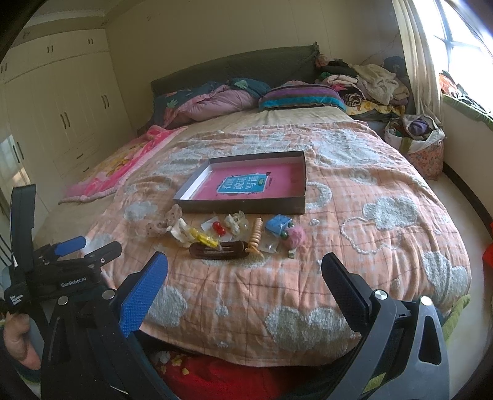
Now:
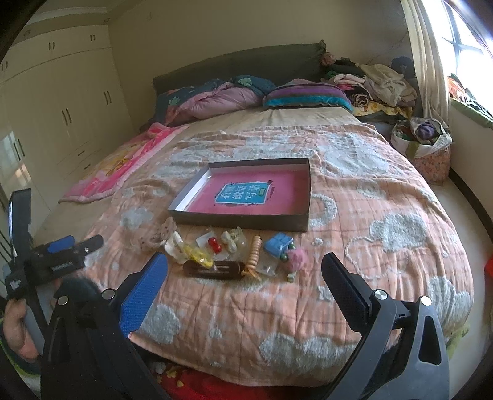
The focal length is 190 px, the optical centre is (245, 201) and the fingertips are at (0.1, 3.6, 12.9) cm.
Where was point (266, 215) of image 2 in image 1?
[266, 199]
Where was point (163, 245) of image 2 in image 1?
[169, 231]
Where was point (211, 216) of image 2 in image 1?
[215, 202]
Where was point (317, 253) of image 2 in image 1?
[315, 232]
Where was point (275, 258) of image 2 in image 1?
[275, 236]
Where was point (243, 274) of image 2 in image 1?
[247, 251]
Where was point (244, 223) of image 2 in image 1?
[246, 207]
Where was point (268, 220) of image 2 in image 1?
[267, 204]
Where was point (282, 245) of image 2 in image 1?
[282, 224]
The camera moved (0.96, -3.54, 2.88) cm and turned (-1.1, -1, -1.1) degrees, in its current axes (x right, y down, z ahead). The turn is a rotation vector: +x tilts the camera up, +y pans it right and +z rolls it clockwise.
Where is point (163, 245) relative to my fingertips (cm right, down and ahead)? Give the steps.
Match in image 1: (169, 231)
Lens distortion: too large to triangulate
Depth by eye ≈ 33.6 cm
Right of the camera ≈ -15.9 cm
Down from the camera ≈ 8.5 cm
Offset = (right, down, depth) - fingertips = (-15.9, 8.5, 33.6) - (0.1, 3.6, 12.9) = (-16.0, 4.9, 20.7) cm
Between the fingers? no
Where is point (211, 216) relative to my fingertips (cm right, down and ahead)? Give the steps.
Match in image 1: (215, 202)
Lens distortion: small
With the camera's turn undone = (215, 202) rotated by (1.1, 1, 1.1) degrees = (218, 198)
Disparity in y = 198 - 216 = -18 px
Pixels from centre = 198 - 201 = -3 px
Depth = (focal length × move down - pixels from centre × move ahead) / disparity = (190 × (-3.54) - (-3) × 2.88) / (-18) = (-672.6 - (-8.64)) / (-18) = -663.96 / (-18) = 36.9 cm
Right of the camera = (x - centre x) × depth / focal length = (211 - 245) × 36.9 / 190 = -6.6 cm
Down from the camera = (y - centre y) × depth / focal length = (216 - 201) × 36.9 / 190 = 2.9 cm
Offset = (right, down, depth) - fingertips = (-6.6, 2.9, 36.9) - (0.1, 3.6, 12.9) = (-6.7, -0.7, 24.0) cm
Between the fingers? no
